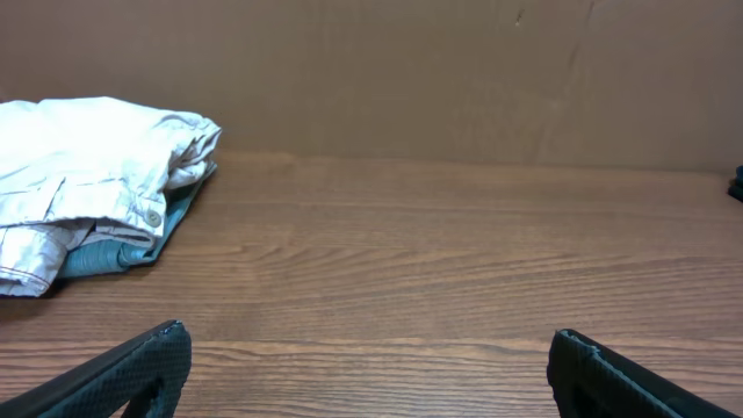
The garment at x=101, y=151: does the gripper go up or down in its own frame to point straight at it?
down
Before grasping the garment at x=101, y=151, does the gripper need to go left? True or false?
true
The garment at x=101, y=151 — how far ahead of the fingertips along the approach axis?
about 26.7 cm
